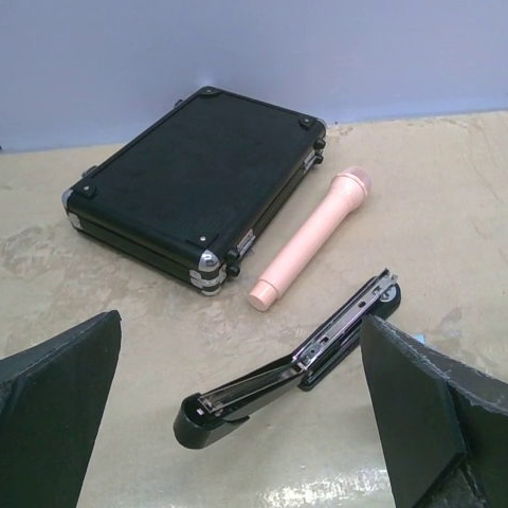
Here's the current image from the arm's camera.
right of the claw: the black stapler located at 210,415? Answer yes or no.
No
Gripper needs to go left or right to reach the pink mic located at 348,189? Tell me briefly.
Right, as far as I can tell.
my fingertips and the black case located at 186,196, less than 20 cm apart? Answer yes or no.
No
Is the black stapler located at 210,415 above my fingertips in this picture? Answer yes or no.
No.
